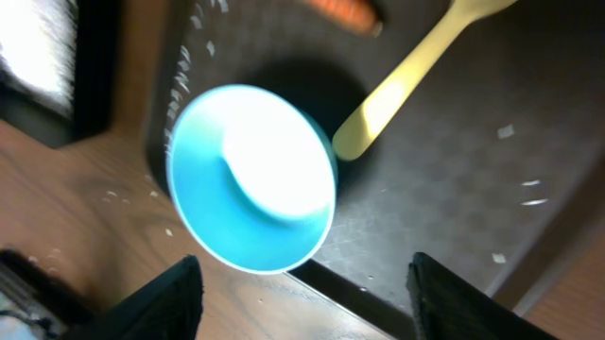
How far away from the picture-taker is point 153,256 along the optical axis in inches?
12.27

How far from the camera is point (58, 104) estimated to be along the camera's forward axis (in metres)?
0.31

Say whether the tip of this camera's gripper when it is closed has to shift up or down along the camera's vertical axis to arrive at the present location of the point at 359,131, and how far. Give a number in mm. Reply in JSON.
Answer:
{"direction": "up", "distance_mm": 58}

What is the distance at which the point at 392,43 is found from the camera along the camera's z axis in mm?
182

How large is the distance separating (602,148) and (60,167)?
1.505 ft

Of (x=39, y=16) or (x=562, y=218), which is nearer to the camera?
(x=562, y=218)

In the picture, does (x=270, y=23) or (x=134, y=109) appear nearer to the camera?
(x=270, y=23)

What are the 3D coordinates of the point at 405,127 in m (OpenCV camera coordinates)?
(0.065, -0.026, 0.190)

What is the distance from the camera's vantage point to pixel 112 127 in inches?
11.47

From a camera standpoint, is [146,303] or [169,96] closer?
[146,303]

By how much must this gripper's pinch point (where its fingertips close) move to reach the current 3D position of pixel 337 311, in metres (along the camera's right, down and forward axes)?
(0.029, 0.077, 0.144)

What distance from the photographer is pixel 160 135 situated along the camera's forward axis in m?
0.27

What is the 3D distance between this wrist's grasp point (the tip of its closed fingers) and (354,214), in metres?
0.13

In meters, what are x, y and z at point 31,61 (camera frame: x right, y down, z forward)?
(-0.275, -0.110, 0.312)

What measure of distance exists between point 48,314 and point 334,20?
1.601ft

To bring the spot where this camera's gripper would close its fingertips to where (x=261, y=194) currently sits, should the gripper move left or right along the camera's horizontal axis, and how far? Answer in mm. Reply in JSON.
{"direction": "left", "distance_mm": 29}

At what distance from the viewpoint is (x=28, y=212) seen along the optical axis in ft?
1.27

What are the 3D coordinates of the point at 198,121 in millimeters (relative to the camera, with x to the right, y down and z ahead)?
(-69, -32, 210)

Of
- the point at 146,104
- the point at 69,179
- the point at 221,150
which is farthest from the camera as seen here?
the point at 69,179

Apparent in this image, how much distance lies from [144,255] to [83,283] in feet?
0.44

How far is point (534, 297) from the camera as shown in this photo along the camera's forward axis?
184 mm

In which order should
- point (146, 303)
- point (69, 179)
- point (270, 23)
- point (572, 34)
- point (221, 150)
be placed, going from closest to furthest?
point (146, 303)
point (572, 34)
point (270, 23)
point (221, 150)
point (69, 179)

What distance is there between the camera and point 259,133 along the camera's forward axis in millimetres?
226

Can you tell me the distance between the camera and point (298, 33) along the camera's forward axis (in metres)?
0.20

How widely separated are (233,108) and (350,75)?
8.4 centimetres

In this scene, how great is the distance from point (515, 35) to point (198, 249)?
0.28 m

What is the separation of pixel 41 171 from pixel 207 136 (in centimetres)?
27.1
